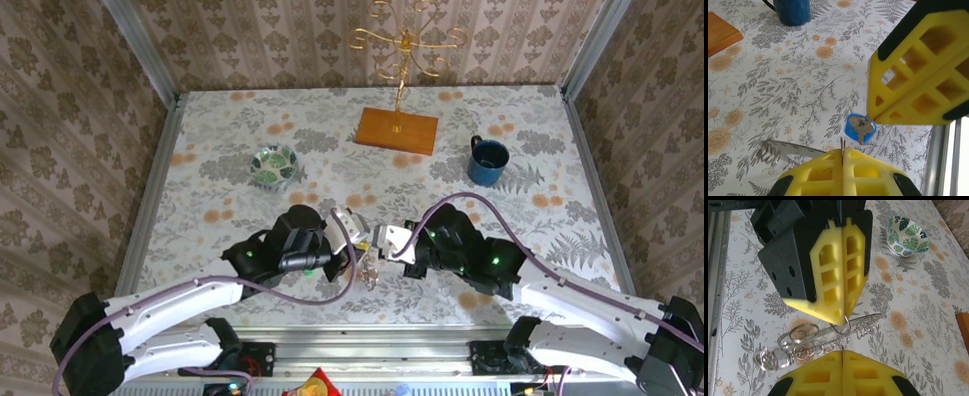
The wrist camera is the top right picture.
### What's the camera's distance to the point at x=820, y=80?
31.8 cm

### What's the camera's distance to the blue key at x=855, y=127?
10.8 cm

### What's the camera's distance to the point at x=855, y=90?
31.0 cm

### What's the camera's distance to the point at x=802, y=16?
39.2 cm

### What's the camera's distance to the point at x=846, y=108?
28.8 cm

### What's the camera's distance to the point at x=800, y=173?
6.5 cm

